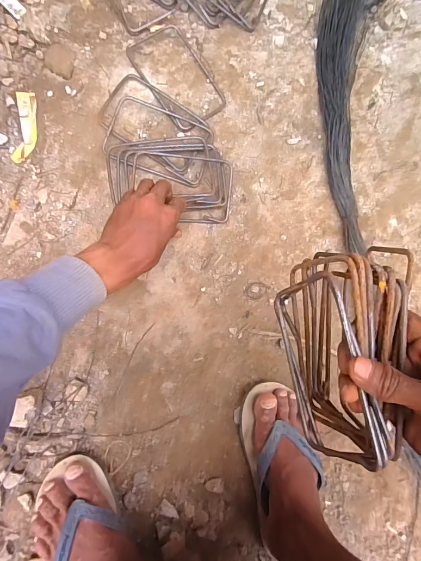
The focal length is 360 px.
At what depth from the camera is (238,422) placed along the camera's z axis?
0.516 m

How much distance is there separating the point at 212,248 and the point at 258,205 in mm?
100

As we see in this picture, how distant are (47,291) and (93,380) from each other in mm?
233

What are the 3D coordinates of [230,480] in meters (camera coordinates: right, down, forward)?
(0.030, 0.298, 0.531)

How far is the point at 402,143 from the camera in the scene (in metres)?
0.593

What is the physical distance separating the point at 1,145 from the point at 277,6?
499 millimetres

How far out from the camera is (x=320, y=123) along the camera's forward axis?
57.9 cm

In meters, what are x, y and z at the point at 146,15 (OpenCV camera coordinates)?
(-0.102, -0.421, 0.566)

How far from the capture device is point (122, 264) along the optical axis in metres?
0.376

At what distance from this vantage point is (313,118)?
58.1 cm

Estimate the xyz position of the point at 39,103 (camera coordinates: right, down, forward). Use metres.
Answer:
(-0.255, -0.265, 0.533)

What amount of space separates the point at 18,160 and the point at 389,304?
0.526 m

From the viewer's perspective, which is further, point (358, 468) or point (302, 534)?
point (358, 468)

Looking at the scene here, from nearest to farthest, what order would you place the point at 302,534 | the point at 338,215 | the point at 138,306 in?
1. the point at 302,534
2. the point at 138,306
3. the point at 338,215

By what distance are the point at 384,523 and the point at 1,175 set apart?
78.0cm

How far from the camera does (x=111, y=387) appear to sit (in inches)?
19.90

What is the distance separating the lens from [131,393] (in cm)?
51.0

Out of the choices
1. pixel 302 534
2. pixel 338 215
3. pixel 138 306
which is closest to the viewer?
pixel 302 534

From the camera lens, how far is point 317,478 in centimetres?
50.4

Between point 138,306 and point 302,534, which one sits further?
point 138,306

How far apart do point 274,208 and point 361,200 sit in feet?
0.468

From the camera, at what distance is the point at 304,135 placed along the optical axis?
58.1 cm

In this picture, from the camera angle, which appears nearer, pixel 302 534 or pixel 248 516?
pixel 302 534
